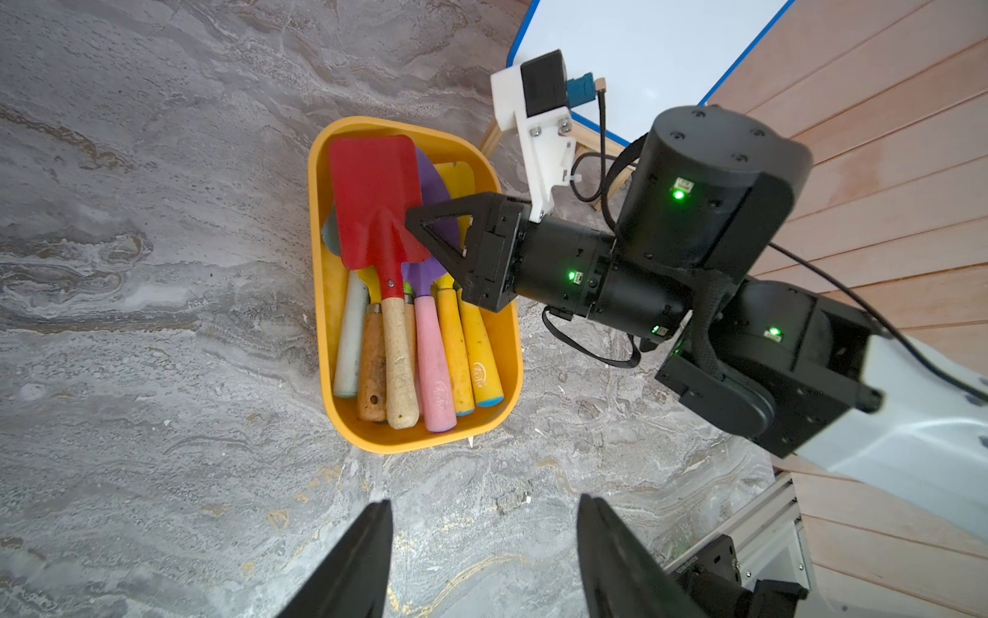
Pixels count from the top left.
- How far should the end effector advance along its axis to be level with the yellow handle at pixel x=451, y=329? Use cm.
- 19.7 cm.
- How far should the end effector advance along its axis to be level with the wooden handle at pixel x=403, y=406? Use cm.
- 14.3 cm.
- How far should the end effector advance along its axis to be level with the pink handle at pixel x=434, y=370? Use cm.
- 16.3 cm.
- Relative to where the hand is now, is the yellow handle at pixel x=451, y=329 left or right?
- Left.
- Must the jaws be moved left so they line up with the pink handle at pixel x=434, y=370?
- Yes.
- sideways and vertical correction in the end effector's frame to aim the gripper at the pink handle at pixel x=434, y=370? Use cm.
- Left: 4.0 cm and down: 7.1 cm.
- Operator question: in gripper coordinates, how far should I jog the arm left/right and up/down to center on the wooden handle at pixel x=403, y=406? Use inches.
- Left: 2.4 in and down: 3.5 in.
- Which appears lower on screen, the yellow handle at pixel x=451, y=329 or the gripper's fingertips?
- The gripper's fingertips.
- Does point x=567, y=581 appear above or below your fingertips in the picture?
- Below.
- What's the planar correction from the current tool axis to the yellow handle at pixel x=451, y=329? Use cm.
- Left: 2.9 cm and down: 5.5 cm.
